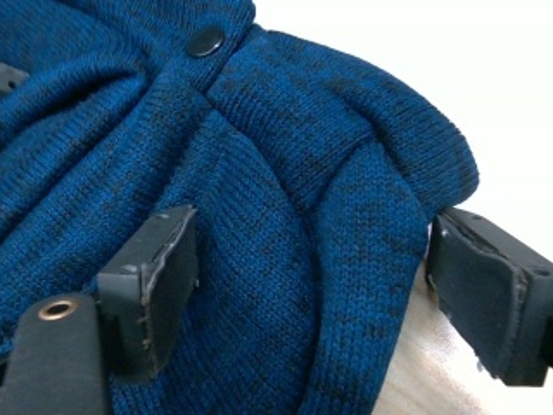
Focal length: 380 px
camera to the surface at (109, 270) distance pls
Use centimeters.

about 6.4 cm

camera to the surface at (372, 211) distance pls
Use centimeters.

about 8.2 cm

camera to the surface at (268, 355) distance pls
Use centimeters.

about 8.5 cm

camera to the surface at (308, 80) distance pls
Use centimeters.

about 9.5 cm

camera to the surface at (360, 381) distance pls
Use centimeters.

about 7.6 cm

camera to the surface at (246, 26) distance pls
Use centimeters.

about 12.1 cm

Camera distance of the surface at (538, 59)? Use centimeters.

about 12.8 cm

